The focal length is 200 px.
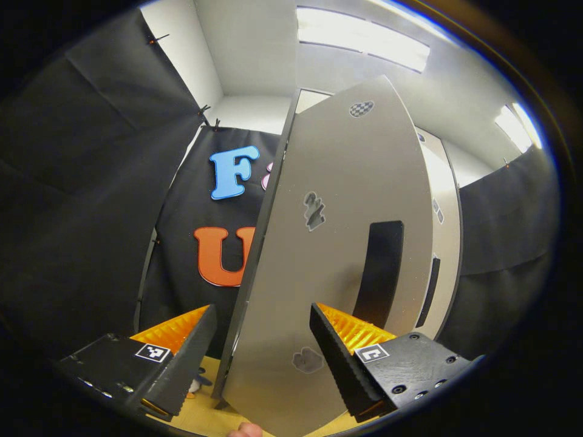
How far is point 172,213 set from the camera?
82.0 centimetres

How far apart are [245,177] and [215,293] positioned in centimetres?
67.8

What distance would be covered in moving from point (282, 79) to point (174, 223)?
1981 mm

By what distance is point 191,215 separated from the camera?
2.799 feet

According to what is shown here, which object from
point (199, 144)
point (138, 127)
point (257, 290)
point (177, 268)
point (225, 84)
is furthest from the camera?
point (225, 84)

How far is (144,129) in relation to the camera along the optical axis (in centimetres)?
54.7

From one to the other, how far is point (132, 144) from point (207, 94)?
5.079 ft

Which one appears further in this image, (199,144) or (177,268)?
(199,144)

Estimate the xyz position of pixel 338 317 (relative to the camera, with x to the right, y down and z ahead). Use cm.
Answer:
(3.6, 7.9, 12.0)

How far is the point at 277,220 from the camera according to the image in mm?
329

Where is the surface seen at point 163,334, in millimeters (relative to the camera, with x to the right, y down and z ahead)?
(-73, 79, 76)

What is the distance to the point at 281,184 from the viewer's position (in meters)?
0.357

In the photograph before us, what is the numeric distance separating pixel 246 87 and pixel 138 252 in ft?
7.326

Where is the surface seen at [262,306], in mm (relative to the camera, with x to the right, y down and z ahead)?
(-42, 156, 273)

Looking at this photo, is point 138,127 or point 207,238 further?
point 207,238

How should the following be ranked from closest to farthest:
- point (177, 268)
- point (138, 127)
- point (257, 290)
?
1. point (257, 290)
2. point (138, 127)
3. point (177, 268)

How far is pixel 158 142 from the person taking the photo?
2.183 feet

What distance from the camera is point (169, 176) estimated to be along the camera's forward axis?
81.9 cm

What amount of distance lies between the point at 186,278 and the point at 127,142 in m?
0.725

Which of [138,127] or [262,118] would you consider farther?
[262,118]

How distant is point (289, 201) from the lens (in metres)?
0.324

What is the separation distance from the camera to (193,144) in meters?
0.966

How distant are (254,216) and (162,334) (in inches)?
34.44
